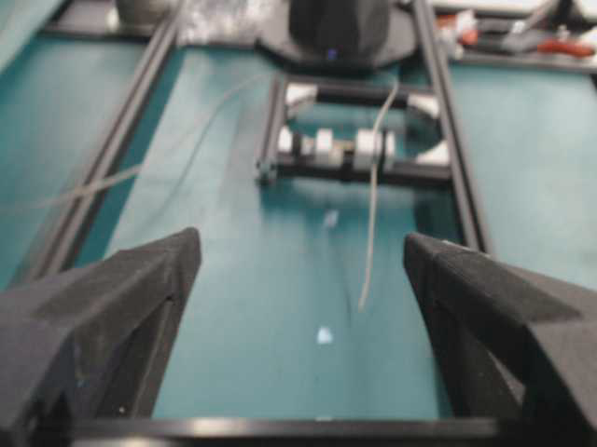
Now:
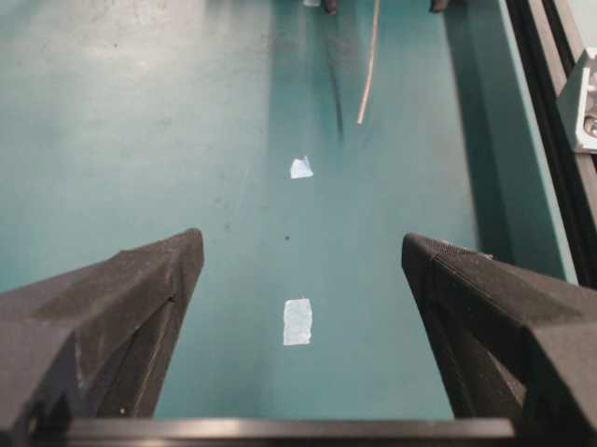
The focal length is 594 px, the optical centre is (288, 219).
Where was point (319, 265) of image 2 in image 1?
[337, 397]
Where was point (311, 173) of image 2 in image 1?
[331, 339]
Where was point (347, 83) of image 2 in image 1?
[352, 278]
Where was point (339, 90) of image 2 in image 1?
[347, 283]
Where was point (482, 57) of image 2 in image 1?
hidden
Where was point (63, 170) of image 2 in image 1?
[180, 337]
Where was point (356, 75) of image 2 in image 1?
[358, 273]
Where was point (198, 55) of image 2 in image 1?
[258, 260]
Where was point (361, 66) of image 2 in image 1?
[361, 267]
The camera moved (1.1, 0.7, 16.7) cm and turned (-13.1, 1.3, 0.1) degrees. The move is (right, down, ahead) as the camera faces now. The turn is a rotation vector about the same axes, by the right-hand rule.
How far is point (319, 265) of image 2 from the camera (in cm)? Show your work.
Match in image 1: (337, 397)
Lens distortion: small
Corrected for the turn = (337, 397) rotated by (13.1, -1.3, -0.1) degrees = (322, 256)
Disparity in y = 256 - 265 = -9 px, too small to triangulate
Depth ~ 22.9 cm
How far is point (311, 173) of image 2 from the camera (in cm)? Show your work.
Match in image 1: (331, 339)
Lens distortion: small
Corrected for the turn = (331, 339) rotated by (13.1, -1.3, -0.1) degrees = (317, 201)
Disparity in y = 201 - 173 = 28 px
Pixels from centre = 201 - 219 = -18 px
Depth = (focal length * move down - pixels from centre * move ahead) / disparity = (594 * 0.7 - (-18) * 16.7) / 28 = (415.8 - (-300.6)) / 28 = 716.4 / 28 = 25.6 cm
